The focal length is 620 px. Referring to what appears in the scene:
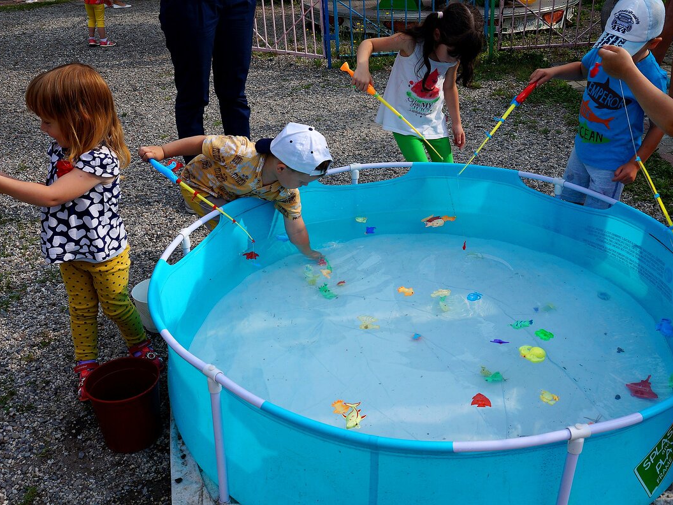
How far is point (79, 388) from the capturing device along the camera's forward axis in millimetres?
2642

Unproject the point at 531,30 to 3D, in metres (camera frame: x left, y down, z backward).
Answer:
(-2.58, -2.95, -8.21)

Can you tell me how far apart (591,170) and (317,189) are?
150 cm

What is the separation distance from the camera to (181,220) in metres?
4.12

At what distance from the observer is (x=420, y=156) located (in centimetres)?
372

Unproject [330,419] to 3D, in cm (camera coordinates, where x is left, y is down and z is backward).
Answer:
(2, 68, -251)

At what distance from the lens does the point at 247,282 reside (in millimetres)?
3418

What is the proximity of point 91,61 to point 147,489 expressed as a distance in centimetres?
681

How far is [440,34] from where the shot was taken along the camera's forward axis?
324 centimetres

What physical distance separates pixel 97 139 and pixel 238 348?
3.79ft

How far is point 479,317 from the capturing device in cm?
313

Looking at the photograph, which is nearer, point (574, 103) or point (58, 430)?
point (58, 430)

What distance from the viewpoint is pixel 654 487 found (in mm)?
2139

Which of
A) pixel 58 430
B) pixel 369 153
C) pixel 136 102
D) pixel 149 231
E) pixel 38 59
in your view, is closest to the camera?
pixel 58 430

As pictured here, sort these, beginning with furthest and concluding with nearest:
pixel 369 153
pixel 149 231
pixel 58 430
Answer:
pixel 369 153, pixel 149 231, pixel 58 430

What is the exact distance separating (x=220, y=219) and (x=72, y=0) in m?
10.6

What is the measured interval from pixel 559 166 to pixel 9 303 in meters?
3.88

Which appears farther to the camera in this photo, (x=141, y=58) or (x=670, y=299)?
(x=141, y=58)

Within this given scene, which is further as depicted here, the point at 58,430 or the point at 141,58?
the point at 141,58

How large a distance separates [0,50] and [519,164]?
713 cm

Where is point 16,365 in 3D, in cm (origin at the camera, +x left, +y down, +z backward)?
(150, 53, -289)

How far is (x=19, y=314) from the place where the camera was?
10.6 feet

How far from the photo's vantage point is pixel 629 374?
2.75 m
